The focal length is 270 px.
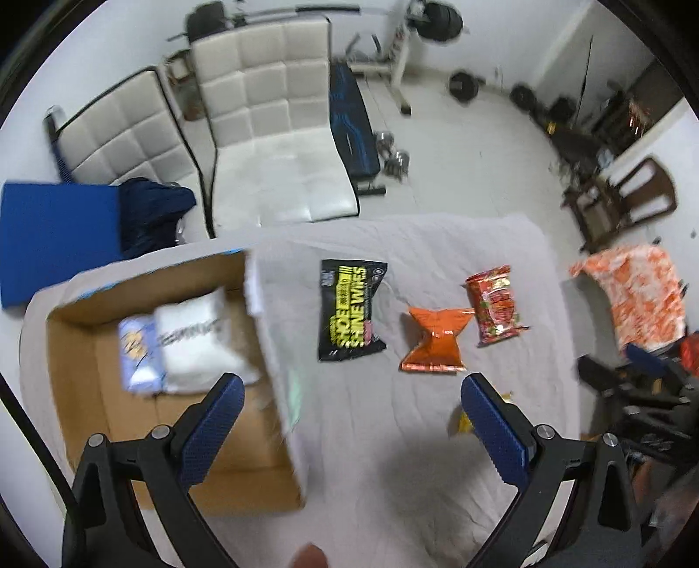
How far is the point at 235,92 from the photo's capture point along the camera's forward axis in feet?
1.87

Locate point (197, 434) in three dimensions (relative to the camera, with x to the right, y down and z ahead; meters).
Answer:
(-0.049, 0.044, 0.066)

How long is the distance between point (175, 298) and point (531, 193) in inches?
77.72

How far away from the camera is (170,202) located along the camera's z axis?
2.070 ft

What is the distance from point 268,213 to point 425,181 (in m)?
0.95

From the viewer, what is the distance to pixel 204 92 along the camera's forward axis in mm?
519

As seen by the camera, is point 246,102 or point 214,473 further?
point 246,102

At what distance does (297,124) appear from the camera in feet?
2.50

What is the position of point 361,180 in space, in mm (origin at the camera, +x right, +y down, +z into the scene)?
(43, -556, 1209)

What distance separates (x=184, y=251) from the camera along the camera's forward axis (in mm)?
351

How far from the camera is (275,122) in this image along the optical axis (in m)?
0.73

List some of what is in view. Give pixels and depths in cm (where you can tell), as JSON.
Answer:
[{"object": "cardboard box", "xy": [79, 350]}, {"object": "white packet", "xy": [197, 341], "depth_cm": 25.8}]

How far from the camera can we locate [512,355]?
362 millimetres

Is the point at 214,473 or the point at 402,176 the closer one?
the point at 214,473

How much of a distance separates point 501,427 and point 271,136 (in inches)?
38.31

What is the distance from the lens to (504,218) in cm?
43.7

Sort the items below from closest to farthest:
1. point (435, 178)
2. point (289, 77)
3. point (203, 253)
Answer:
point (203, 253) < point (289, 77) < point (435, 178)

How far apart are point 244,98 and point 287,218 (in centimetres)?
43.0
